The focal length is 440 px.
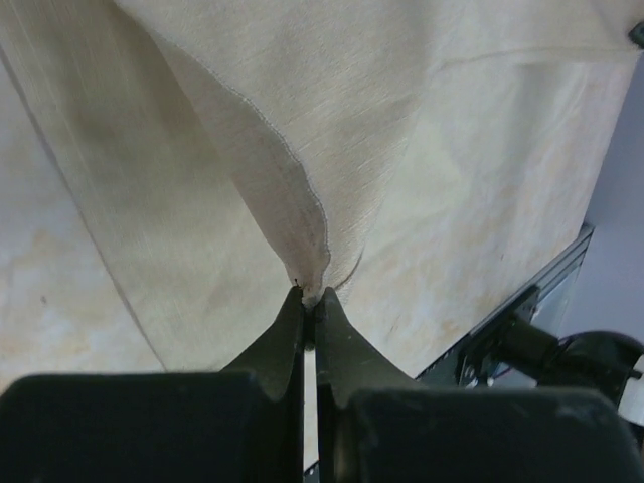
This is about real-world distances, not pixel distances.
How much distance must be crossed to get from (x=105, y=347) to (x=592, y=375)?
49.5 centimetres

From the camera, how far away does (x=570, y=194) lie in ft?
1.91

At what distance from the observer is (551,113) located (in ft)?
1.43

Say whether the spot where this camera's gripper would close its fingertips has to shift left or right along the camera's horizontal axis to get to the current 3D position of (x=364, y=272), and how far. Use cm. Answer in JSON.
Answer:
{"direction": "right", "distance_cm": 3.3}

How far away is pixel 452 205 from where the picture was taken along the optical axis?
361 millimetres

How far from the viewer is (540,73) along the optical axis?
0.38 metres

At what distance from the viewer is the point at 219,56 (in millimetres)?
172

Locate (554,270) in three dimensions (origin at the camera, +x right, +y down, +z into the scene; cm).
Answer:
(36.0, 4.4, 67.5)

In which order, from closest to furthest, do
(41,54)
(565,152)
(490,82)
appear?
(41,54) < (490,82) < (565,152)

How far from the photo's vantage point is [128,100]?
156mm

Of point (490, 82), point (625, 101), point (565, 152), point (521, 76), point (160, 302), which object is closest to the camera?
point (160, 302)

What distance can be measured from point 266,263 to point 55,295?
0.10m

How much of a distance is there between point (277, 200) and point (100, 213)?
0.08 metres

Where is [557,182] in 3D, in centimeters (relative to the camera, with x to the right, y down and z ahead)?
(28.6, -7.1, 53.1)

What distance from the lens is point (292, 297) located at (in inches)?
5.19

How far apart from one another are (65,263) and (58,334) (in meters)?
0.03

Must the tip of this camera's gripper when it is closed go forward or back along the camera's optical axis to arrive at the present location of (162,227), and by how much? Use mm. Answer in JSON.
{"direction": "forward", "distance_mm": 36}

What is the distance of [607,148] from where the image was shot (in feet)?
2.05

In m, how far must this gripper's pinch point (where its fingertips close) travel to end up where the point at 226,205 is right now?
0.08

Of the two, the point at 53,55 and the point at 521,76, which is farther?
the point at 521,76

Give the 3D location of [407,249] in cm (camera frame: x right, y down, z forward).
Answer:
(6.5, 0.6, 33.6)

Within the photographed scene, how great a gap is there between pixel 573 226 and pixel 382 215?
493 millimetres

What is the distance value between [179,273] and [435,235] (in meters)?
0.23

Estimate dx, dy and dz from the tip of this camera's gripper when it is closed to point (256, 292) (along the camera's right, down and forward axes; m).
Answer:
(-0.033, 0.009, 0.090)

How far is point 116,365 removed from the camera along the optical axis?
0.20 meters

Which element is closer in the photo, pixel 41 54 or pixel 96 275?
pixel 41 54

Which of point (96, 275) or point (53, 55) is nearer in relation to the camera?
point (53, 55)
